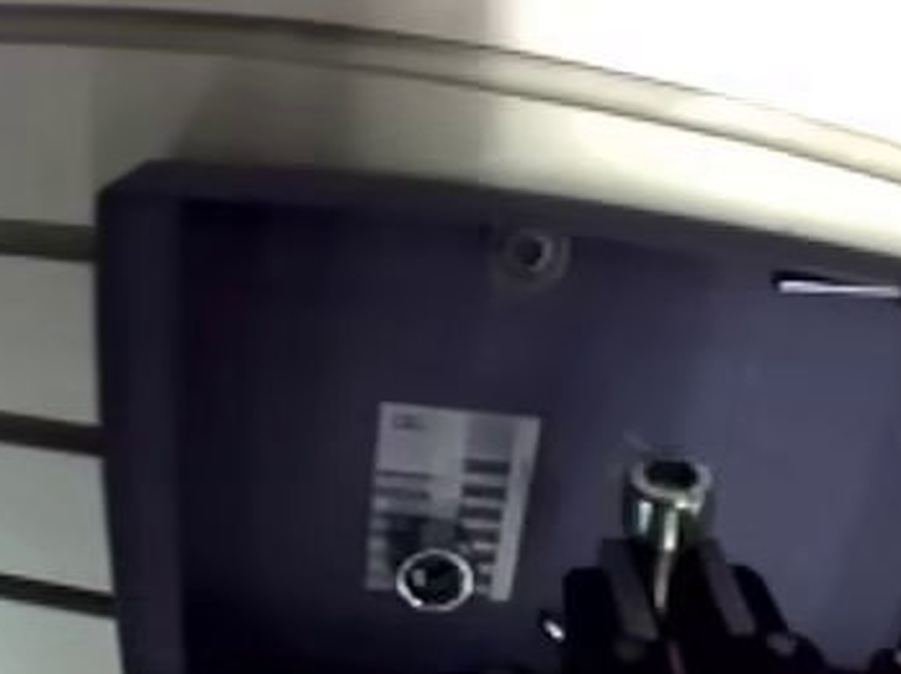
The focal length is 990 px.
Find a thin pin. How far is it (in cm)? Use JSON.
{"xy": [807, 286], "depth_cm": 20.5}
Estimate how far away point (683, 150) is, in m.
0.20
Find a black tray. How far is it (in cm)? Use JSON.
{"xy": [276, 376], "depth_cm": 21.7}
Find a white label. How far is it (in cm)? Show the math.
Position in the image: (451, 492)
Endpoints: (372, 493), (523, 510)
Apparent span = √((523 − 372)² + (510 − 493)²) = 152 px
True span ≈ 3.6 cm
Depth = focal length × true span / apparent span = 990 × 3.6 / 152 = 23.4 cm
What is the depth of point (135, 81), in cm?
18.9
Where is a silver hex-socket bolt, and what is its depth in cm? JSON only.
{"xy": [665, 497], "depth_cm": 15.9}
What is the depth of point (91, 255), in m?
0.21
